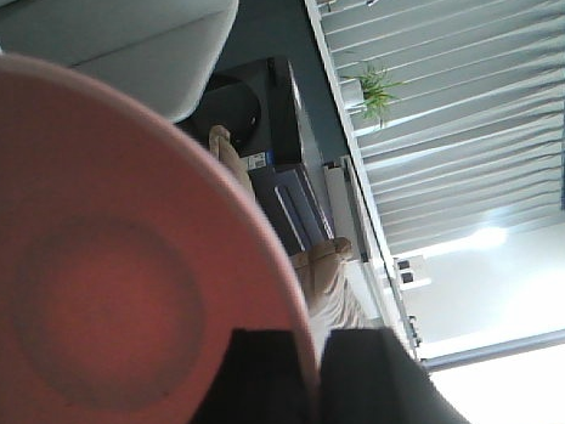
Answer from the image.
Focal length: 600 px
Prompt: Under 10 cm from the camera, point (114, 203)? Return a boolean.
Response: False

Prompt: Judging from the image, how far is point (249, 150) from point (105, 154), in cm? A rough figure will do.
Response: 174 cm

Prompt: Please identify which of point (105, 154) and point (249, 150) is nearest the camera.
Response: Point (105, 154)

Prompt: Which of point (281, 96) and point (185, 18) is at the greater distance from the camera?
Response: Point (281, 96)

